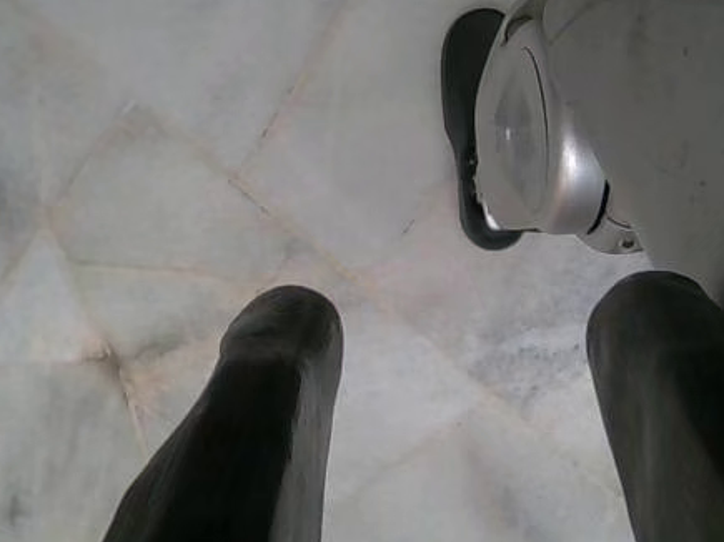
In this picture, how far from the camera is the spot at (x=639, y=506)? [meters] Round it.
Approx. 0.08m.

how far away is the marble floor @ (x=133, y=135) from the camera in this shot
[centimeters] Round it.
Approx. 58cm.

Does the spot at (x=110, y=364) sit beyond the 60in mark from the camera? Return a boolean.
False

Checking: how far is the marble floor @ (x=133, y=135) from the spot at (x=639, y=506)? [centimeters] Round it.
Approx. 57cm.

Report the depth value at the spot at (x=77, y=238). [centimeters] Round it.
Approx. 62cm.

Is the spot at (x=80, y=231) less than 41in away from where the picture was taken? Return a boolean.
True

